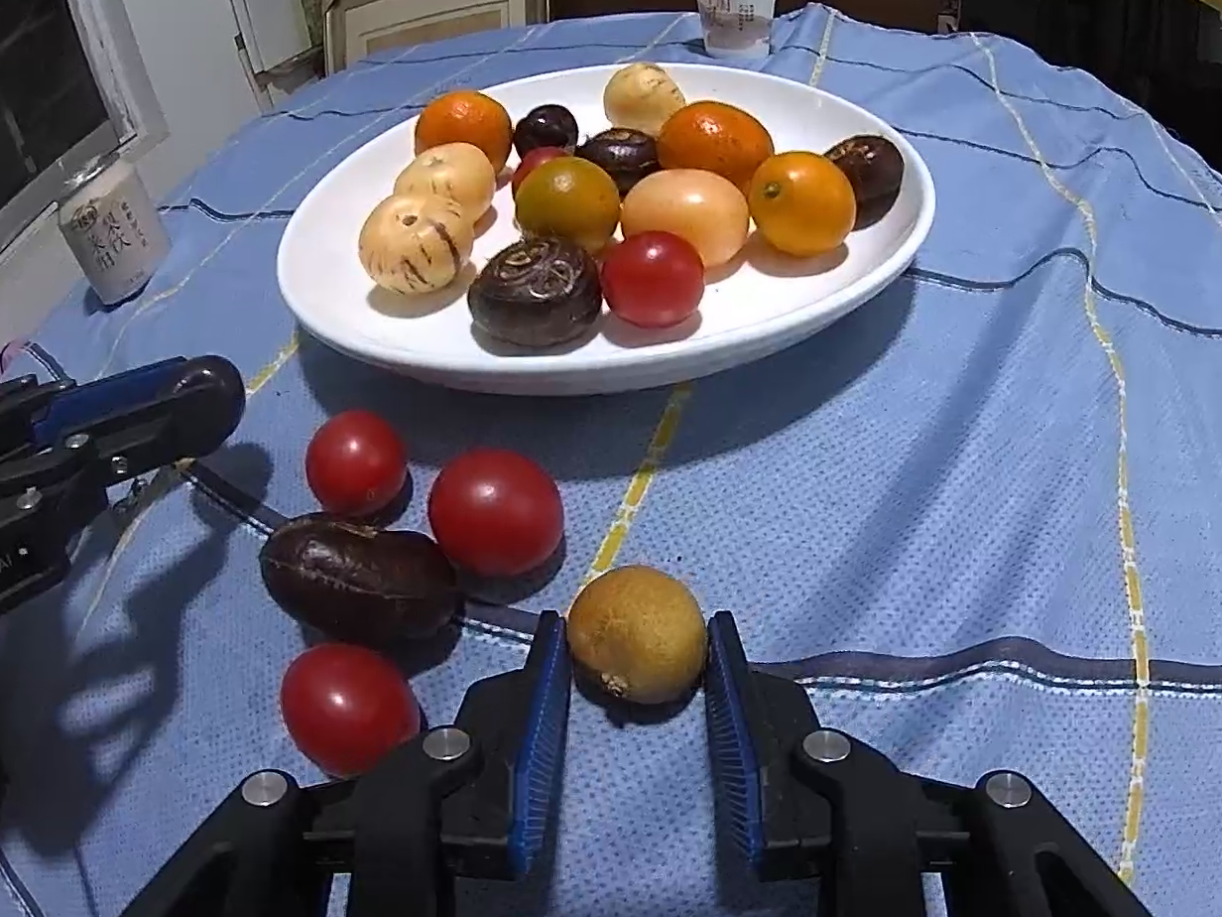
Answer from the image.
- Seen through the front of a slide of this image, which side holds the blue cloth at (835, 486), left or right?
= right
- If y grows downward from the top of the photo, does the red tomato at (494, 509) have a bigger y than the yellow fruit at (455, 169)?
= yes
